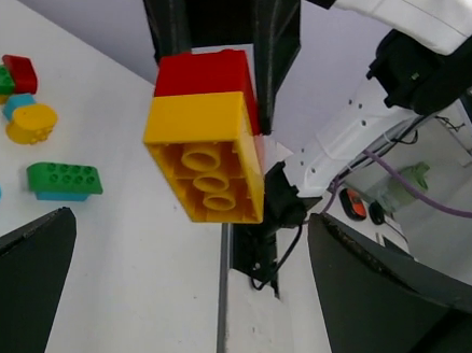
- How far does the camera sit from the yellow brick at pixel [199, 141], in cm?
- 13.1 centimeters
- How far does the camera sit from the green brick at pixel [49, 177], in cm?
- 50.2 centimeters
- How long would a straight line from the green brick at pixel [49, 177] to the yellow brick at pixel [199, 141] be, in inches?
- 16.3 inches
